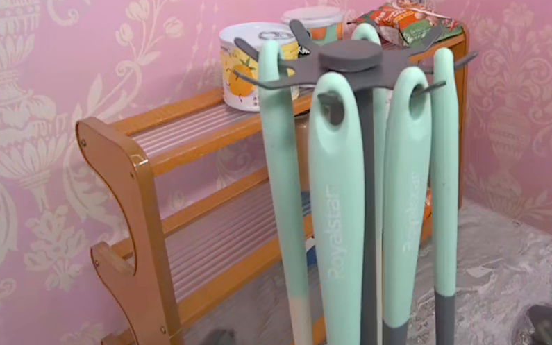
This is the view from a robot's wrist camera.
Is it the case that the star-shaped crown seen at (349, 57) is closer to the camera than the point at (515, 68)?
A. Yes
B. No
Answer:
A. Yes
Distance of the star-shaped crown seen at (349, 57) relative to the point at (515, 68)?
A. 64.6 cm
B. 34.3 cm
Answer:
A. 64.6 cm
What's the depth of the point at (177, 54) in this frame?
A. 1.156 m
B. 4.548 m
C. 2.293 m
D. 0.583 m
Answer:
D. 0.583 m
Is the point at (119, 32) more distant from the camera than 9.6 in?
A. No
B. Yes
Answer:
B. Yes
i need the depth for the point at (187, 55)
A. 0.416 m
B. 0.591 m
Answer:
B. 0.591 m
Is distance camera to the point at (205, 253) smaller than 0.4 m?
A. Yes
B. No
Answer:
B. No
